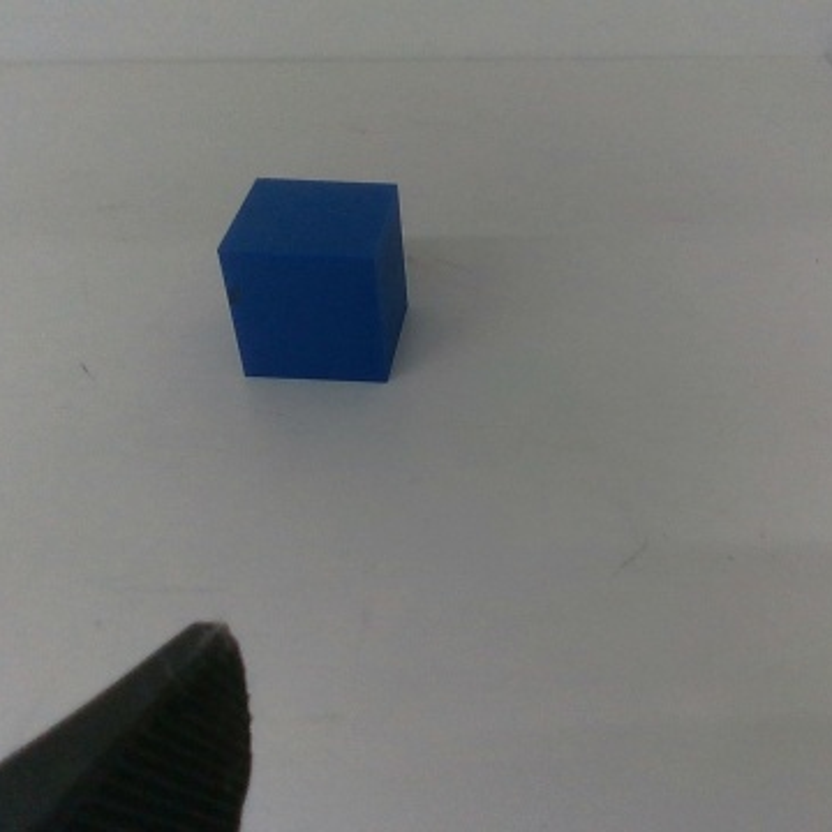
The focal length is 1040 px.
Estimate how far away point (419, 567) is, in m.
0.301
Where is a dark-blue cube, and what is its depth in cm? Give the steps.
Pixel: (310, 246)
Edges: (307, 378), (316, 182)
Apparent size = √((316 - 307)² + (378 - 182)²) = 196 px
True size ≈ 6.9 cm
Distance from the camera = focal length · true size / apparent size = 1040 · 6.9 / 196 = 36.6 cm
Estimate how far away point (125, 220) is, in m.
0.460
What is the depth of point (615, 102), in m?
0.560
